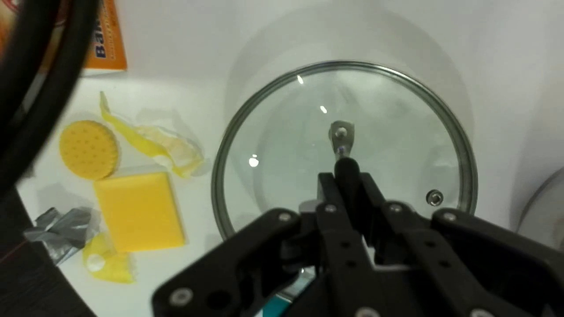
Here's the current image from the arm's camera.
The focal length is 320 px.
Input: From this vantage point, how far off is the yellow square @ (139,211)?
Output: 26.8 centimetres
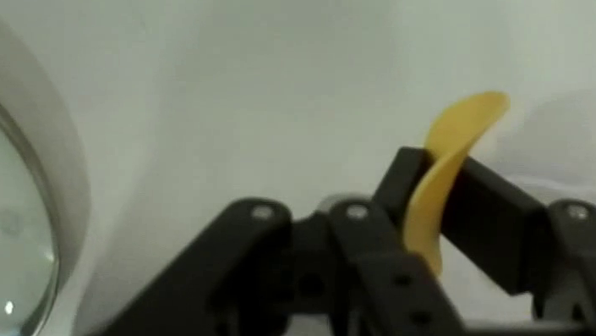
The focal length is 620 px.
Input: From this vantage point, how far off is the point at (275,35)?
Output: 20.4 centimetres
